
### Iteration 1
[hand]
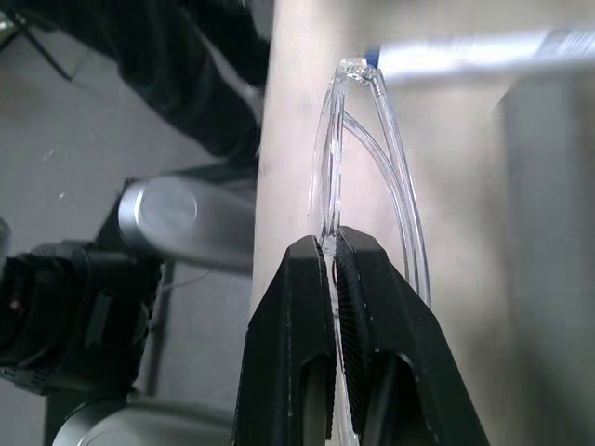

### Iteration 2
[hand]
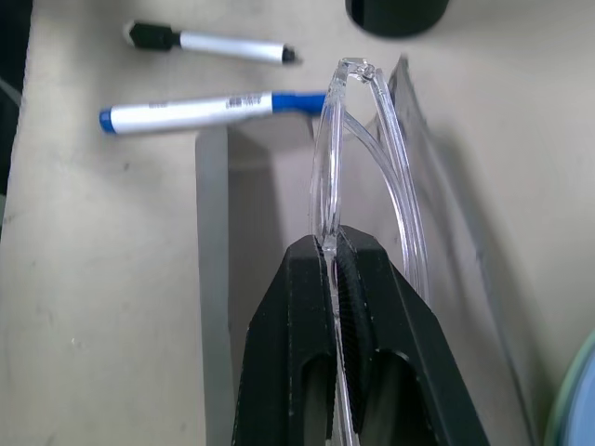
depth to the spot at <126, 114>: 199 mm.

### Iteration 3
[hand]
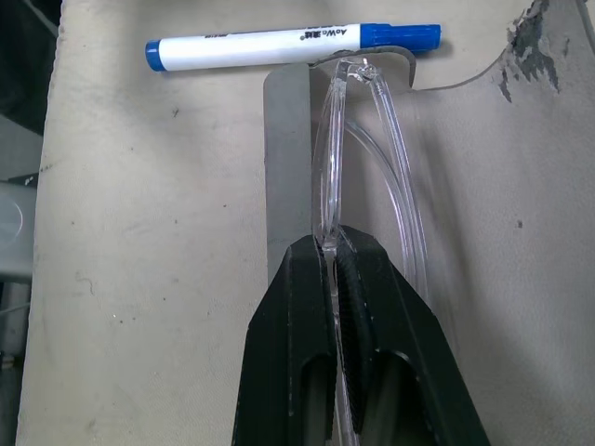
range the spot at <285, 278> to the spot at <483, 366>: 81 mm.
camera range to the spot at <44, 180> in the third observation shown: 167 mm.
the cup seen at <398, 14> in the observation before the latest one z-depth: 195 mm.
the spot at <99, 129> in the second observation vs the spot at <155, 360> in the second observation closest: The spot at <155, 360> in the second observation.
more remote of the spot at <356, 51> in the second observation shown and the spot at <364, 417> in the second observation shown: The spot at <356, 51> in the second observation shown.
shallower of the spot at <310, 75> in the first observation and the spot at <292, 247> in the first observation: The spot at <292, 247> in the first observation.
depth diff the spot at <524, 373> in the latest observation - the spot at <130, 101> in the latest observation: -59 mm.
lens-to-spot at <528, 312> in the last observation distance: 116 mm.
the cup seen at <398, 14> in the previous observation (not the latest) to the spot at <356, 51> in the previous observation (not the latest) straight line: 28 mm.
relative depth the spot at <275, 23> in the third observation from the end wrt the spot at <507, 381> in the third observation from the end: 103 mm.
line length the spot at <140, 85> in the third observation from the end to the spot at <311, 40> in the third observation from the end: 735 mm.
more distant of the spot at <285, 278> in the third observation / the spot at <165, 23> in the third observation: The spot at <165, 23> in the third observation.
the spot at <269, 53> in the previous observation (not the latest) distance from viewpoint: 211 mm.
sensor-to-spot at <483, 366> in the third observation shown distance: 114 mm.
